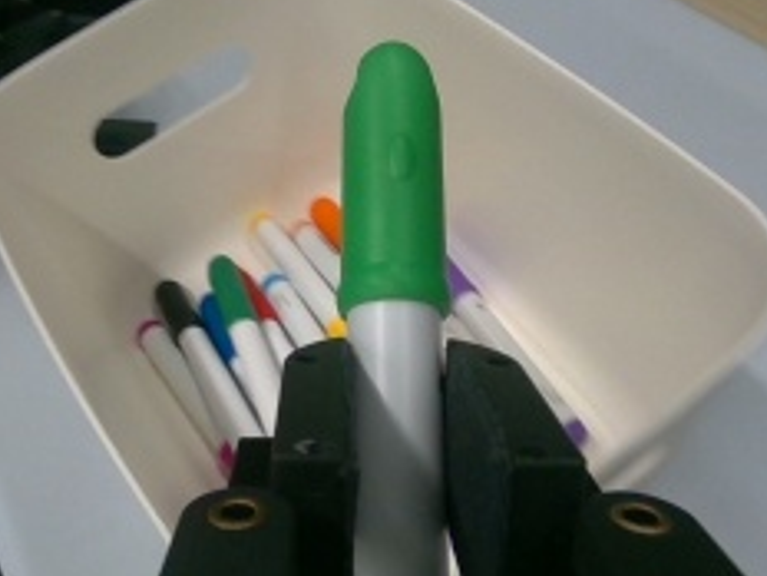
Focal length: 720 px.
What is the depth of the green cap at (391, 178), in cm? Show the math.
Physical size ~ 1.6 cm
Endpoints: (345, 178), (441, 178)
Apparent size = 441 - 345 = 96 px
Distance = focal length * physical size / apparent size = 720 * 1.6 / 96 = 12.0 cm
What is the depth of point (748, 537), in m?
0.28
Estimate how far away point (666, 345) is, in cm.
26.1
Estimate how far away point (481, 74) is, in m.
0.27
